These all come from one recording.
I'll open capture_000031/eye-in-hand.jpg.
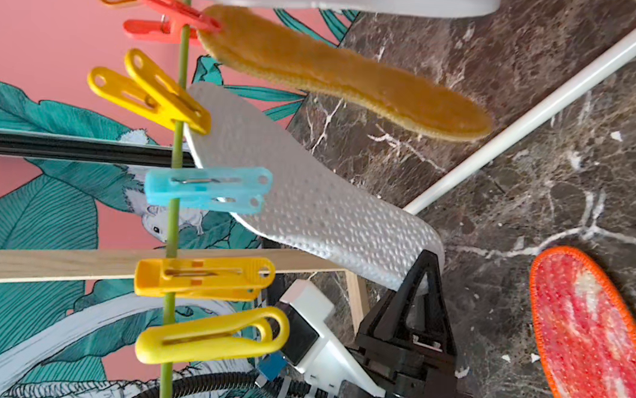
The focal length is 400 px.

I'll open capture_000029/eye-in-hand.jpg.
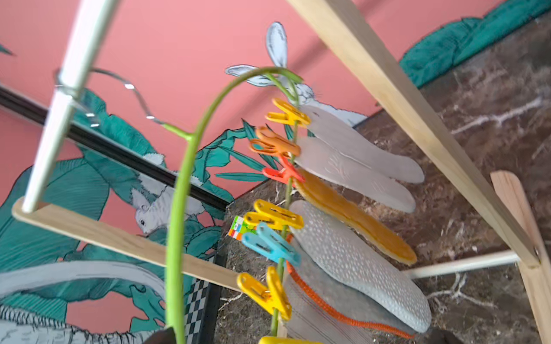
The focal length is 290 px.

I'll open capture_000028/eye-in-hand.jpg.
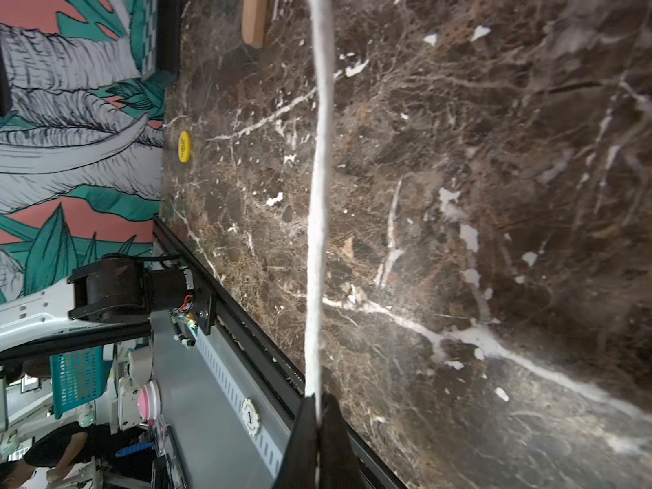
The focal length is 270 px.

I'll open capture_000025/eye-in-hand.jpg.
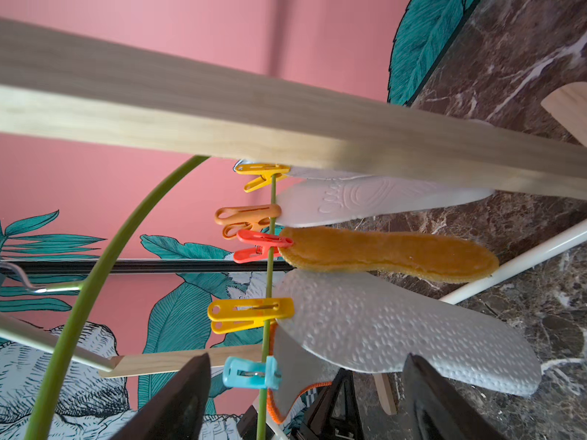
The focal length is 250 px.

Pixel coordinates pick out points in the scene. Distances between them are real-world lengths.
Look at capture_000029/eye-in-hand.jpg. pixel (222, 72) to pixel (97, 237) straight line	403 mm
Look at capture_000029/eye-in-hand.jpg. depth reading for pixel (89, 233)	417 mm
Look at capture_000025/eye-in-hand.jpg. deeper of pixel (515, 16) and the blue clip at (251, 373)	pixel (515, 16)
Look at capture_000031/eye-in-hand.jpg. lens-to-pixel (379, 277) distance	294 mm
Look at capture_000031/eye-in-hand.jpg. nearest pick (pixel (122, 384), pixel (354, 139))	pixel (354, 139)
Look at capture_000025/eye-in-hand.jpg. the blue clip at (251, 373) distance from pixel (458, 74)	410 mm
